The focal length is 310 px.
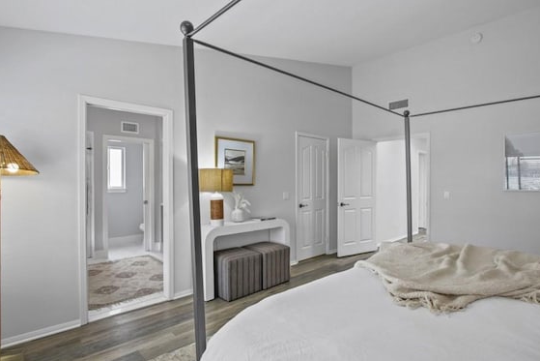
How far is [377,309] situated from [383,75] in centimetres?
435

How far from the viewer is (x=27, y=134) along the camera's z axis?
8.12ft

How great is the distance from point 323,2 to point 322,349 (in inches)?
116

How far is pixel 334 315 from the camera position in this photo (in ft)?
4.30

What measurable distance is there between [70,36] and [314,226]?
386 cm

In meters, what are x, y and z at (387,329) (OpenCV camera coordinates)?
(0.46, 0.57, 1.19)

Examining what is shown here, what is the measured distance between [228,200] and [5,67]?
2410 mm

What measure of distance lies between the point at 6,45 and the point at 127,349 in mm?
2511

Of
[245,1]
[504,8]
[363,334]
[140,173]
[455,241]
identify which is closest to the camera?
[363,334]

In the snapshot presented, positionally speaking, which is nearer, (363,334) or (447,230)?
(363,334)

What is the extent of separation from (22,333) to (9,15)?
95.5 inches

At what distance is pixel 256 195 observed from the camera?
415 cm

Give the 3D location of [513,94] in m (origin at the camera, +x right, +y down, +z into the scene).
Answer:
(2.91, -1.03, 3.60)

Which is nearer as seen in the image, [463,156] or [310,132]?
[463,156]

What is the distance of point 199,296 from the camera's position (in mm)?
1418

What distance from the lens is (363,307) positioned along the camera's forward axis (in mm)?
1393

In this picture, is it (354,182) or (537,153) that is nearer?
(537,153)

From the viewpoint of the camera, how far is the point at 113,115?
4.87m

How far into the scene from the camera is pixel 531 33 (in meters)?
3.45

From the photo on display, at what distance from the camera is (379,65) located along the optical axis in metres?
4.91

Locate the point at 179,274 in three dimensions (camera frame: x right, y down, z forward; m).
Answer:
(-0.99, 1.02, 3.39)

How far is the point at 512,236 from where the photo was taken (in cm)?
361

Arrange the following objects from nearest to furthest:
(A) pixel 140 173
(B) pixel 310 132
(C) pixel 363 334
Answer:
(C) pixel 363 334
(B) pixel 310 132
(A) pixel 140 173
